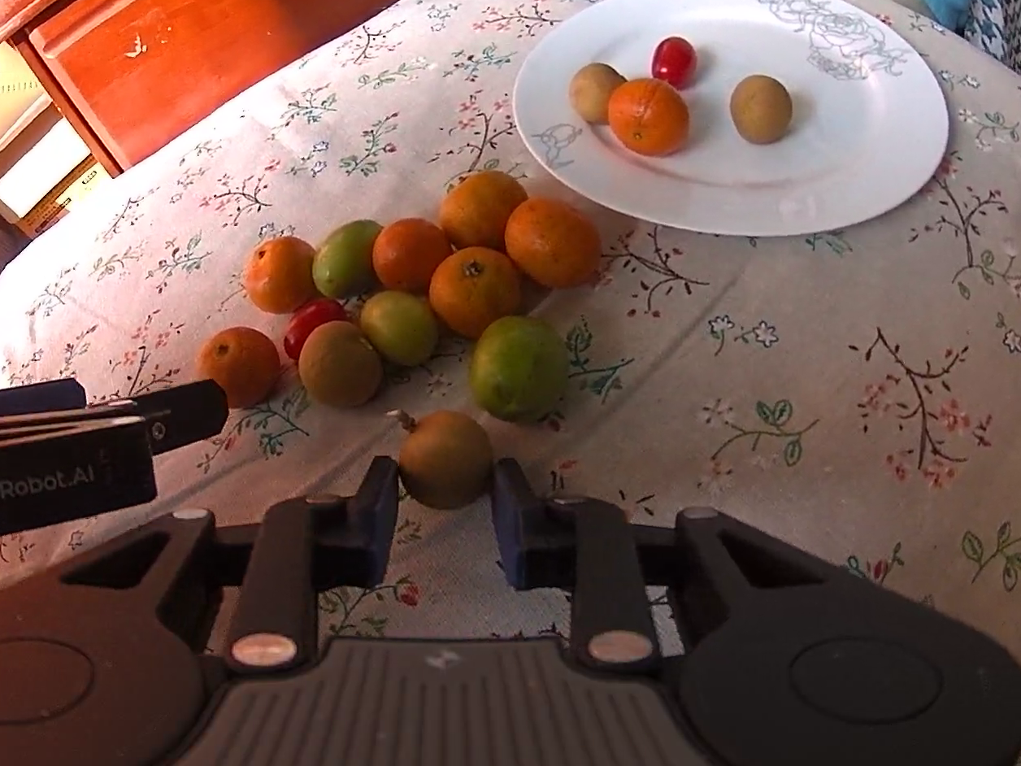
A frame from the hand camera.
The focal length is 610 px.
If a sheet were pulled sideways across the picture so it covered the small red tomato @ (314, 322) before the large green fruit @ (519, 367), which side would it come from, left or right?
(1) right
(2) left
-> 2
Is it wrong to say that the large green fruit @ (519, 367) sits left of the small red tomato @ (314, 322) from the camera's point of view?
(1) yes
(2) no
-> 1
